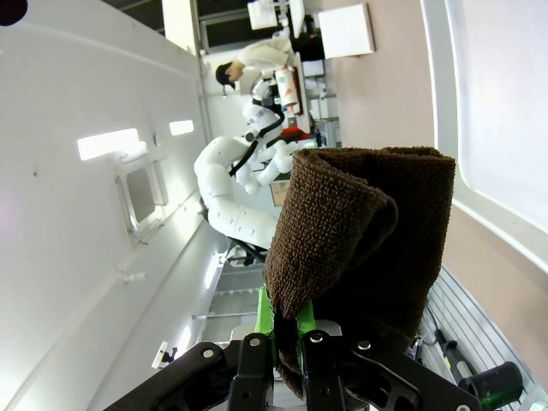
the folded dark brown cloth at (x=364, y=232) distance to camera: 0.11 m.
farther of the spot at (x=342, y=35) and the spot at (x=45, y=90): The spot at (x=45, y=90).
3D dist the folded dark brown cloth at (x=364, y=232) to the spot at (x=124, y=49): 3.67 m.
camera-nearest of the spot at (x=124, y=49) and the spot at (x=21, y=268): The spot at (x=21, y=268).
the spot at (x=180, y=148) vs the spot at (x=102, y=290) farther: The spot at (x=180, y=148).
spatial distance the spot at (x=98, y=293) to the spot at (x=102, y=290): 0.05 m.
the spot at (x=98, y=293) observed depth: 2.16 m.
